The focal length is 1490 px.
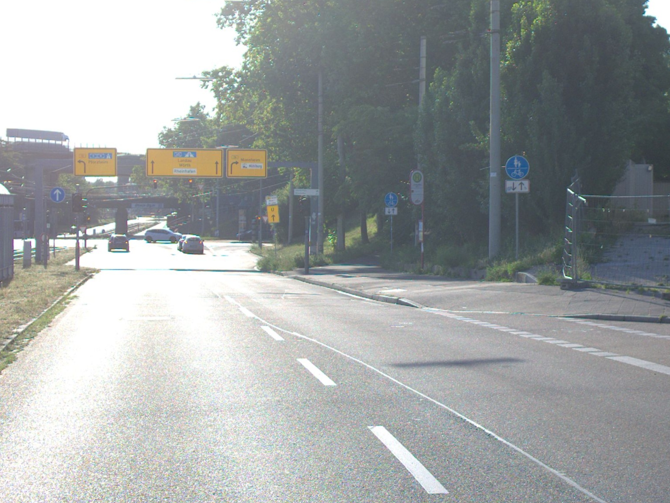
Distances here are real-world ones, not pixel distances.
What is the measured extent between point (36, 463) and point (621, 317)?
17018 millimetres

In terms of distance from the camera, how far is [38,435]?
1114cm

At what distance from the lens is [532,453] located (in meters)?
9.83

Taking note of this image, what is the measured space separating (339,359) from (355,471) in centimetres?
773

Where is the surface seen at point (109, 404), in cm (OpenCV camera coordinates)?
(-199, 134, 1318)

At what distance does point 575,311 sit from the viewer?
27061mm

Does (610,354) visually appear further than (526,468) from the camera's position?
Yes

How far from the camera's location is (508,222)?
43.4 metres

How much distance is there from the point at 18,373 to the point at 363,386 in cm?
396

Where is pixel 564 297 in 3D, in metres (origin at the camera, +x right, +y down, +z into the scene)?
(4.52, 0.90, 29.36)

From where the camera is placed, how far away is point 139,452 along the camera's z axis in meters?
10.2

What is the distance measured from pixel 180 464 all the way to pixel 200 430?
1.62 m

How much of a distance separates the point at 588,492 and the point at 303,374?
23.8 ft

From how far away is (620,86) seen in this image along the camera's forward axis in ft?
144

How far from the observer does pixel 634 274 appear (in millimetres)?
33140

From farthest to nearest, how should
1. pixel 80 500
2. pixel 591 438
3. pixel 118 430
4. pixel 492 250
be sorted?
pixel 492 250 > pixel 118 430 > pixel 591 438 > pixel 80 500

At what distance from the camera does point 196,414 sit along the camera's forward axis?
486 inches

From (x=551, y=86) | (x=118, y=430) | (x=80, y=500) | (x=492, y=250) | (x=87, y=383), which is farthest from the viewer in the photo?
(x=492, y=250)

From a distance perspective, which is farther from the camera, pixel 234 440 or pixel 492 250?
pixel 492 250

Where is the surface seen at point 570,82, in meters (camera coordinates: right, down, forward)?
(6.86, -4.90, 43.40)

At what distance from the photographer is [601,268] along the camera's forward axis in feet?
106

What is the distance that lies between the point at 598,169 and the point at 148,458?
35.4 metres

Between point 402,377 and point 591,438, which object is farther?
point 402,377
